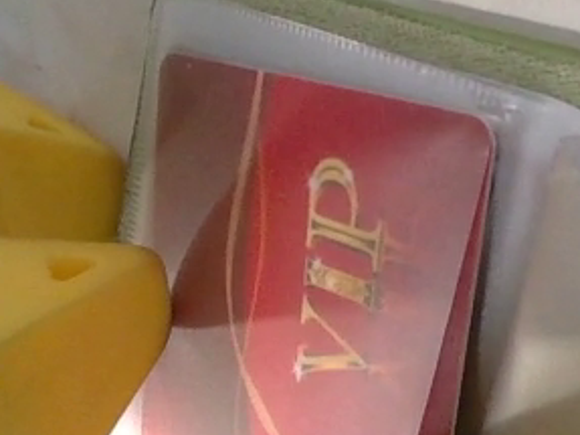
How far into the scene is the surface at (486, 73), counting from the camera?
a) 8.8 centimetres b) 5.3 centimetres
a

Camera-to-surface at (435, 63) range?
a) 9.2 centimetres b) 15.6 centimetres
a

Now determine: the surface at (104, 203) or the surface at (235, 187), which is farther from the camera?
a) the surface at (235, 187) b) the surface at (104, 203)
b

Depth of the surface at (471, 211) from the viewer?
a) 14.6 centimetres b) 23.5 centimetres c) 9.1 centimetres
c

